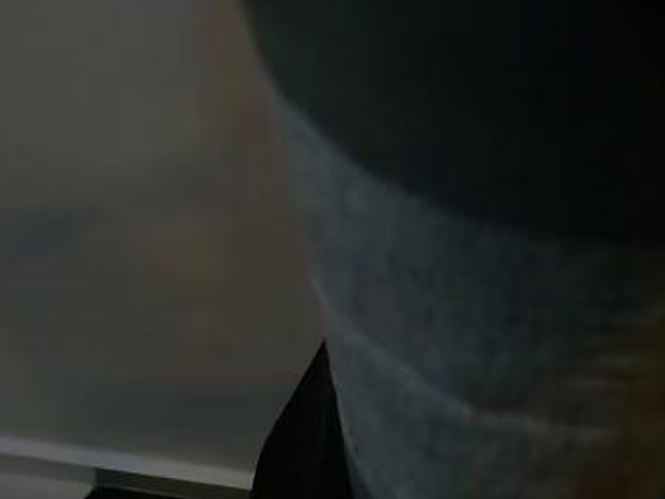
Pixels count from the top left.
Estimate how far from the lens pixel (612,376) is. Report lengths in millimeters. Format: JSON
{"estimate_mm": 46}
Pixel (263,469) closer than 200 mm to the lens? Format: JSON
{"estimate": true}
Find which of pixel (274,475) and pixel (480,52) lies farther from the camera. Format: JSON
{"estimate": "pixel (274,475)"}
